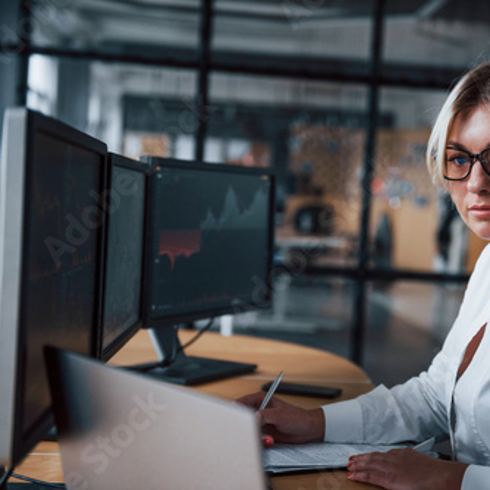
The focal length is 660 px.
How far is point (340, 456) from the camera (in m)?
1.177
